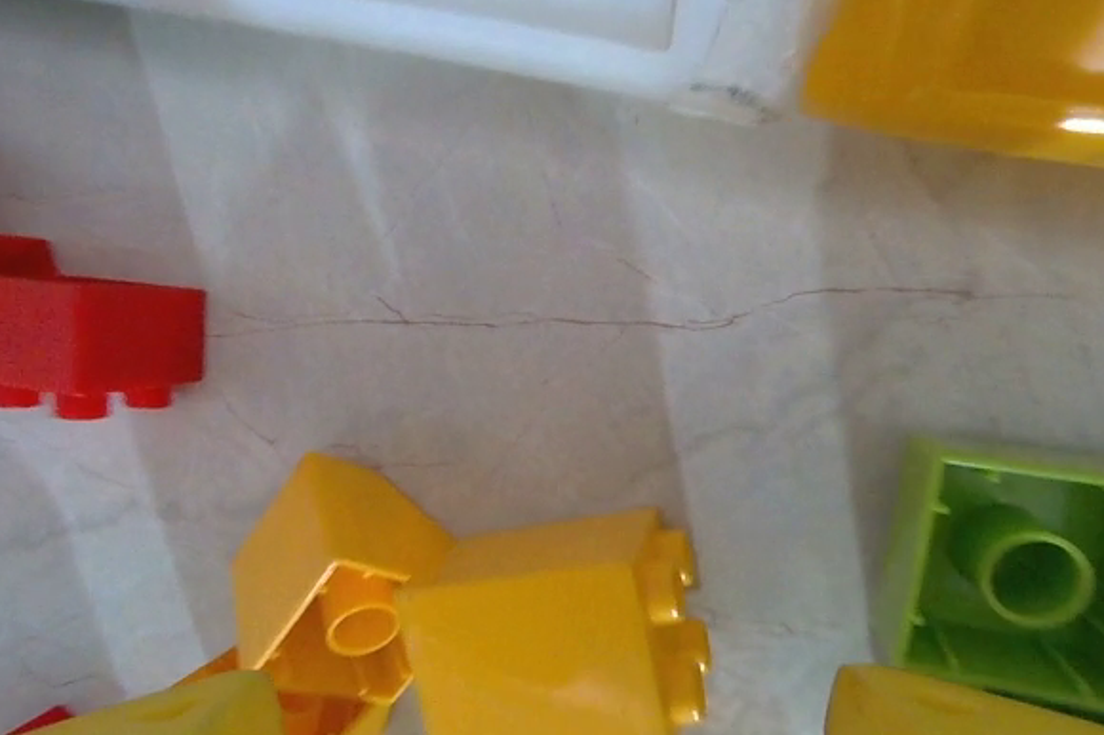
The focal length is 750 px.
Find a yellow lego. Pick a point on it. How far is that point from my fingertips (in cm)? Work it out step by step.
Where the fingertips would meet: at (551, 707), depth: about 9.3 cm
Yellow lego: at (558, 659), depth: about 11.0 cm
Forward = object depth - fingertip depth = 11.0 - 9.3 = 1.7 cm
Right of the fingertips: about 0.1 cm
Down from the fingertips: about -0.1 cm
Straight-line distance = sqrt(forward^2 + right^2 + down^2) = sqrt(1.7^2 + 0.1^2 + (-0.1)^2) = 1.7 cm
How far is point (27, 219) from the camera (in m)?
0.164
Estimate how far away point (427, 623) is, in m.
0.115
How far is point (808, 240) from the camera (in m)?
0.122
